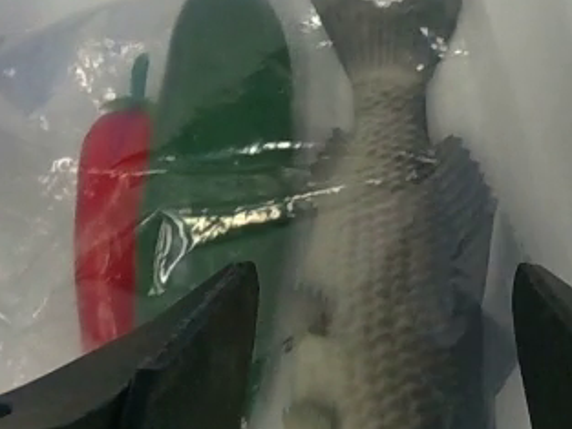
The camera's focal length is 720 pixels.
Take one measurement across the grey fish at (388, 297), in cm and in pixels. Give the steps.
Real size: about 5.8 cm
Edges: (287, 297), (481, 297)
Size in the image = 481 - 287 = 194 px
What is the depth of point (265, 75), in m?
0.231
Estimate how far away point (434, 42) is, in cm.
24.1
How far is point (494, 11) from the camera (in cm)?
23.9
